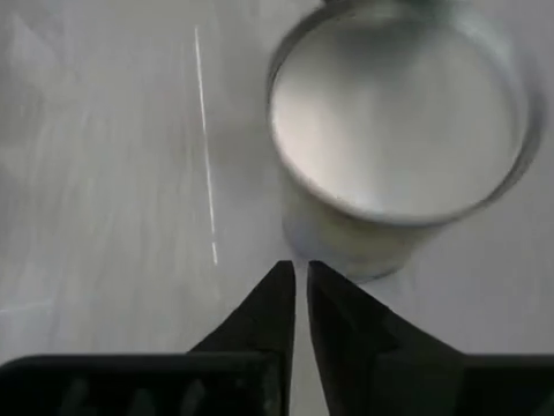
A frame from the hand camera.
Q1. how far away is the spot at pixel (450, 333) from the camera in this shot
A1. Roughly 15.9cm

Q2. quick check: the spot at pixel (117, 24) or the spot at pixel (285, 316) closer to cam?
A2. The spot at pixel (285, 316)

Q3. In terms of distance to the camera, which is greater: the spot at pixel (317, 283) or the spot at pixel (9, 335)?
A3. The spot at pixel (9, 335)

Q4. Say which is nearer to the lens: the spot at pixel (60, 56) or the spot at pixel (25, 292).
A4. The spot at pixel (25, 292)

Q5. Straight-line distance, the spot at pixel (9, 335) to the spot at pixel (450, 333)?
A5. Roughly 19.9cm

Q6. Could you tell me how far apart the spot at pixel (317, 283) and the spot at pixel (285, 316) really are?
A6. Roughly 1.9cm

Q7. Between the spot at pixel (60, 56) and the spot at pixel (25, 292), what's the distance?
A7. Roughly 14.3cm

